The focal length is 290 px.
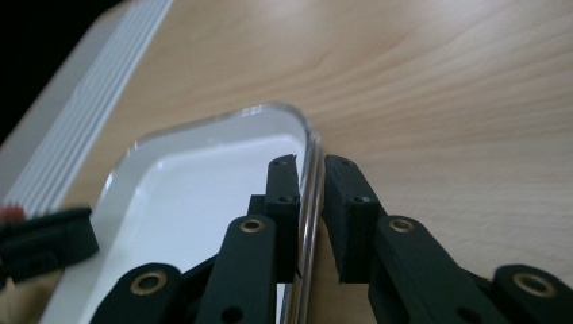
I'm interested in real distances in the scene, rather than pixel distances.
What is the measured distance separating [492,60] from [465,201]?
7.4 centimetres

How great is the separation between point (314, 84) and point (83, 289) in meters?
0.19

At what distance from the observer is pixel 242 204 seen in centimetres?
16.5

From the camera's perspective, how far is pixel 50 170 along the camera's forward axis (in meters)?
0.34

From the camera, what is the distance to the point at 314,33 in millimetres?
221

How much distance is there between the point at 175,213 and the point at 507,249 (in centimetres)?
17.1

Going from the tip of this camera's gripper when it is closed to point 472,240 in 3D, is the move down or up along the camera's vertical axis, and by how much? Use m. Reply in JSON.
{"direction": "down", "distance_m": 0.023}

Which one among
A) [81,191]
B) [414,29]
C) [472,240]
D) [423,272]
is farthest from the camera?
[81,191]

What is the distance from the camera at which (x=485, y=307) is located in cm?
4.5

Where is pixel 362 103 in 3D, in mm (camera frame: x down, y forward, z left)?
(-33, 164, -43)

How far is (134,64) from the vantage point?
38.3cm

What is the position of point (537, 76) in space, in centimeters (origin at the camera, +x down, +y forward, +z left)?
(-3.7, 12.5, -10.8)

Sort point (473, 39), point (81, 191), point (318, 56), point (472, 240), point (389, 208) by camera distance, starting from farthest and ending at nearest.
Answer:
1. point (81, 191)
2. point (318, 56)
3. point (473, 39)
4. point (389, 208)
5. point (472, 240)

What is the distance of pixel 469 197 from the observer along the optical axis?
0.12m

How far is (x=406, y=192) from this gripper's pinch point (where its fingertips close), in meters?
0.05

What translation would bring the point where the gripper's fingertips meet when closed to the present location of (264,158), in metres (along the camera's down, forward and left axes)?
(-0.008, 0.061, 0.022)

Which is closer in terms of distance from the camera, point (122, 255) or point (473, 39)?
point (473, 39)

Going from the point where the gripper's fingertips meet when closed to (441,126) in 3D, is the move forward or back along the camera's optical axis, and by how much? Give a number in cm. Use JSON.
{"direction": "forward", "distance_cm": 2.3}

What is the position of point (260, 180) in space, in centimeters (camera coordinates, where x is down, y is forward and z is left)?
(1.1, 16.7, 1.5)

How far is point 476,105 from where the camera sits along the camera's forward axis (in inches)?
5.19

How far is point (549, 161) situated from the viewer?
0.11m

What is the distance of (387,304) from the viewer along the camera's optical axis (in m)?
0.06

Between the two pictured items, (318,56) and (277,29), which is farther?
(277,29)

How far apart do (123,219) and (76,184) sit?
13.3cm

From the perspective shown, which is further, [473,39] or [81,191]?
[81,191]

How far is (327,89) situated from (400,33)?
0.06m
